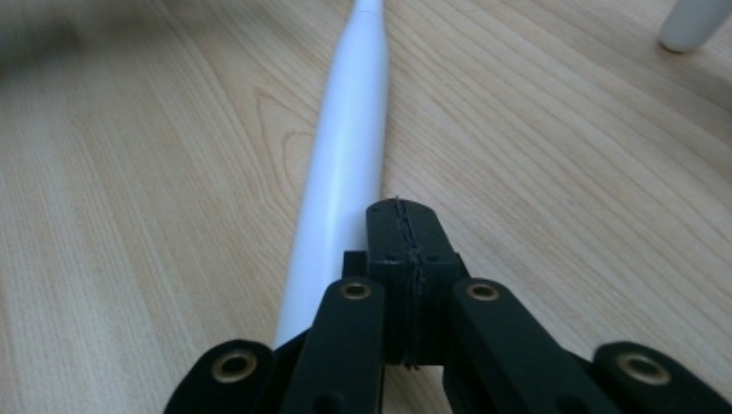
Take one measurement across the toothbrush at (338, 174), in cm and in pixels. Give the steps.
True size ≈ 2.4 cm
Opposite edges: (310, 169), (379, 183)
Size in the image = sqrt((379 - 310)^2 + (183 - 169)^2) = 70 px
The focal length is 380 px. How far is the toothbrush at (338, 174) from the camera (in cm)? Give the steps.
Distance = focal length * true size / size in the image = 380 * 2.4 / 70 = 13.0 cm
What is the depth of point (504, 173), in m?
0.14
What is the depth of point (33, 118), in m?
0.17
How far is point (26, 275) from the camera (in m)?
0.14
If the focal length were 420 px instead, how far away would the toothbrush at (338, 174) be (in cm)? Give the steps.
Distance = focal length * true size / size in the image = 420 * 2.4 / 70 = 14.4 cm
